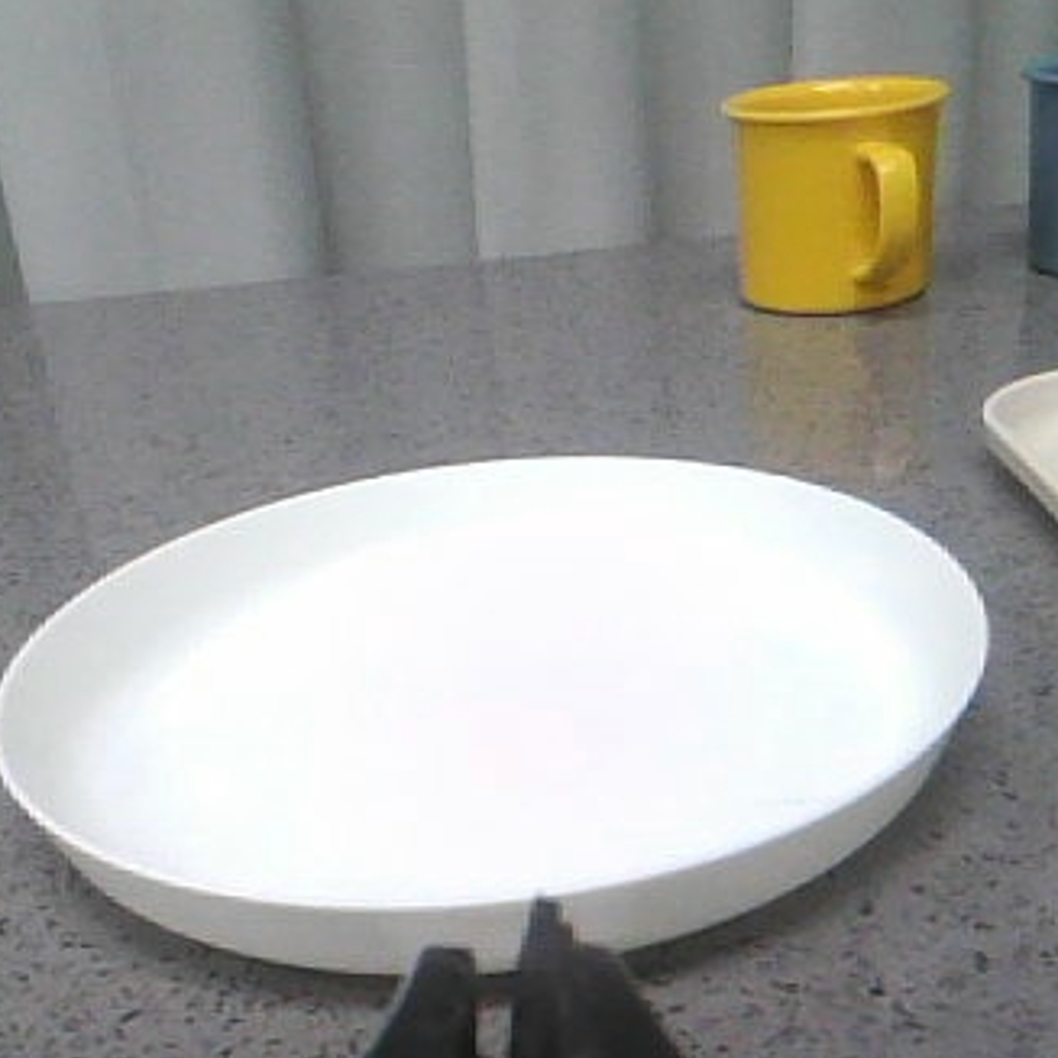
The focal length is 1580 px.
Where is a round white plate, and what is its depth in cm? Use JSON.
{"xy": [490, 694], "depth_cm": 32.2}
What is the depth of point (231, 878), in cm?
26.6
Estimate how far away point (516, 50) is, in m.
0.67
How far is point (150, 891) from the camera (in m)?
0.24
